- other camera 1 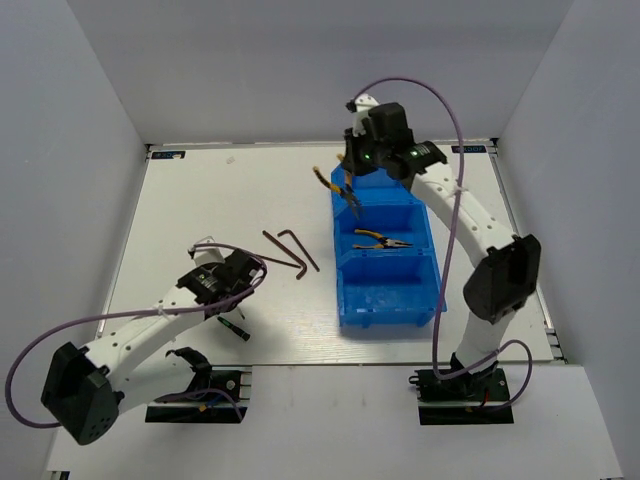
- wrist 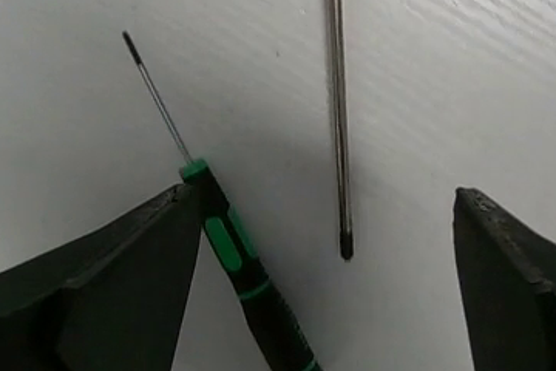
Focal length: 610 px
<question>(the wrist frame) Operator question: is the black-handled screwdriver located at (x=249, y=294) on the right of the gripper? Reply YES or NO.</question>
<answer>NO</answer>
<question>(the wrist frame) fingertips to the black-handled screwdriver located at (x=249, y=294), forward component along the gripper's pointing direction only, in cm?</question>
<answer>0.9 cm</answer>
